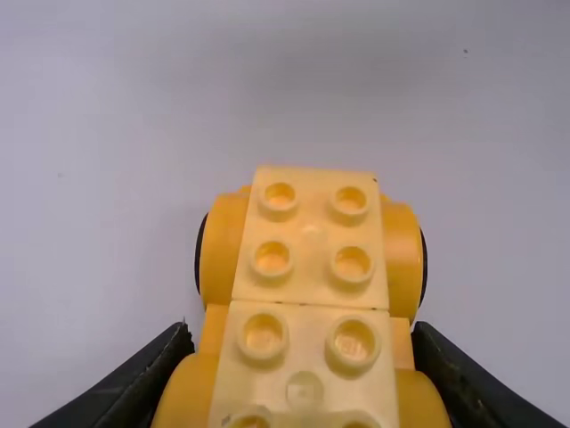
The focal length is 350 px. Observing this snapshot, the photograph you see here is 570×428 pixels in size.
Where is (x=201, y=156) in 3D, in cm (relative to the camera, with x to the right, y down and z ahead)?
(-3.8, -2.5, 14.6)

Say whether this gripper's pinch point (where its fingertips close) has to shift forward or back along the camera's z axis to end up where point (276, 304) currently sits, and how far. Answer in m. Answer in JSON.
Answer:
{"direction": "back", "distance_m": 0.025}

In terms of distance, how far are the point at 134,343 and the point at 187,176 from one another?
0.07m

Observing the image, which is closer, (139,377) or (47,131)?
(139,377)

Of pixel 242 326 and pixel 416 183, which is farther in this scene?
pixel 416 183

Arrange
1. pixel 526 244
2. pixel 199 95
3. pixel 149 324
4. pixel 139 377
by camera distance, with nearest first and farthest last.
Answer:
pixel 139 377 → pixel 149 324 → pixel 526 244 → pixel 199 95

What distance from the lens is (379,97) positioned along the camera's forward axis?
178 mm

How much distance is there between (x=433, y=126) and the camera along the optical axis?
0.550 ft

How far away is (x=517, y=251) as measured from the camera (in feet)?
0.43

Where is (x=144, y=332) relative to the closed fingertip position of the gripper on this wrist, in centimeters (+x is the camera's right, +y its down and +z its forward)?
(-4.5, 0.0, 0.9)

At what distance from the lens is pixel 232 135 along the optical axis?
154mm

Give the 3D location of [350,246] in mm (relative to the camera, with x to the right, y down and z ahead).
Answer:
(13, 6, 76)

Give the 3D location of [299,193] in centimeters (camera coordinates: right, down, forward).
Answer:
(0.2, -0.6, 8.3)

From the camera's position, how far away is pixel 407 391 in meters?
0.07

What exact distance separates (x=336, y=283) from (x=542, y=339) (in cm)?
8.5

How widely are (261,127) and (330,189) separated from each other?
8.4 centimetres

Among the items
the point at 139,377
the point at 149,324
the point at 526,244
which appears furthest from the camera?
the point at 526,244

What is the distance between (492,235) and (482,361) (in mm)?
50

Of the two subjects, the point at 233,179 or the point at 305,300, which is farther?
the point at 233,179

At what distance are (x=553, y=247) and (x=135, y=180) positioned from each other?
0.538 feet

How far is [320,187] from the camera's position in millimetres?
86

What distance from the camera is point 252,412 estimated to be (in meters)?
0.06

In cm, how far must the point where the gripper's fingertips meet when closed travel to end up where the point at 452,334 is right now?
5.2

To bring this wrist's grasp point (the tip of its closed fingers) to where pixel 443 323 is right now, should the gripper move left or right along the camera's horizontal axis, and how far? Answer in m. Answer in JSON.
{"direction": "right", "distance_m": 0.048}

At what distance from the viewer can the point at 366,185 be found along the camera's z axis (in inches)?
3.41

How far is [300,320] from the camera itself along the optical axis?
0.07m

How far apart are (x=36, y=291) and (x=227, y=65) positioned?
0.14 metres
